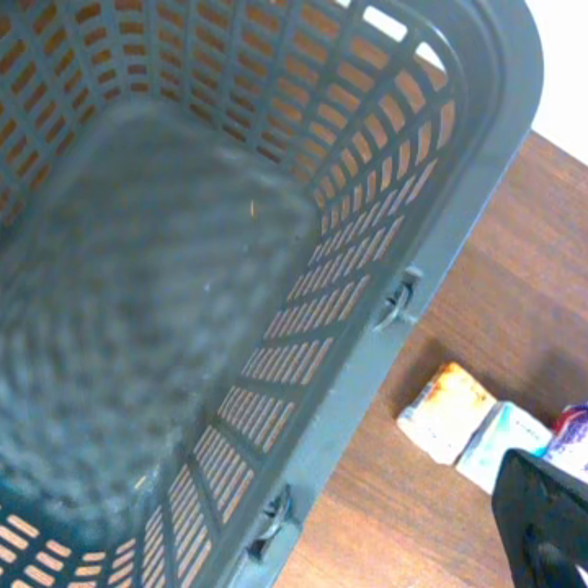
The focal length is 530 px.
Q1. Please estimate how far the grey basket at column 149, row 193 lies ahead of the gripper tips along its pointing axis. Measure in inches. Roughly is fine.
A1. 16

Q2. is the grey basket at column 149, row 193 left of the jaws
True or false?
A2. true

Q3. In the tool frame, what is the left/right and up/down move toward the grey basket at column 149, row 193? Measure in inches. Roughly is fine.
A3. left: 3, down: 2

